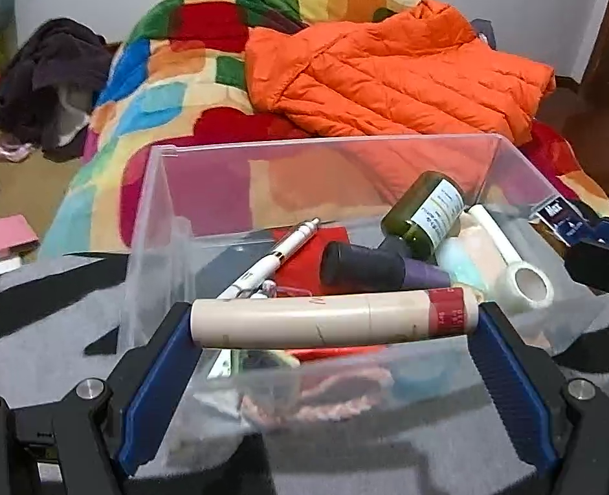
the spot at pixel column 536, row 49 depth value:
1.780m
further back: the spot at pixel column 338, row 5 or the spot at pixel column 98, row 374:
the spot at pixel column 338, row 5
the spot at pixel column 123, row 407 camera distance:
0.074m
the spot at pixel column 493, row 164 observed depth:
0.288m
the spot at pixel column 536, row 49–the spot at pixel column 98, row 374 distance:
2.446m
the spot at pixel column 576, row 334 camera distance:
0.200m
